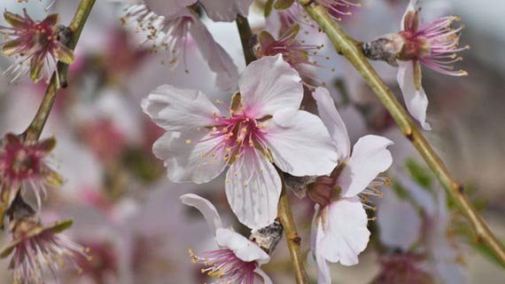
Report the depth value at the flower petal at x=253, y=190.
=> 20.3 cm
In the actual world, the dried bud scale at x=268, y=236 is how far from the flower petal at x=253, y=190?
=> 1.0 cm
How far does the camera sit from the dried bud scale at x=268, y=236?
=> 20.0 cm
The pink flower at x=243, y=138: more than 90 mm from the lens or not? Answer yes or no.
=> Yes
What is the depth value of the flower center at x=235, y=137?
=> 21.6 cm
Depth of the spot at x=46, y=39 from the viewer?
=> 20.2 cm
